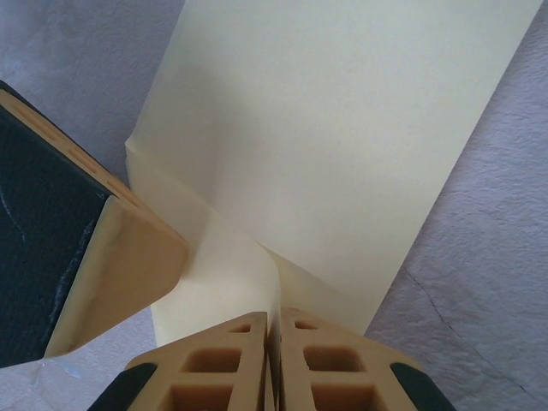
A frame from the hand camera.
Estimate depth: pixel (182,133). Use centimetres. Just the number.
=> 11
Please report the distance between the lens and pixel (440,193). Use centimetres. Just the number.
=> 8
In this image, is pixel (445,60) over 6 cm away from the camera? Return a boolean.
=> true
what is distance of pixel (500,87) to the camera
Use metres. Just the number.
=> 0.08
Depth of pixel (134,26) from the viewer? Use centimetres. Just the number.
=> 12
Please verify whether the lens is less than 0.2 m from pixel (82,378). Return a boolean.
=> true
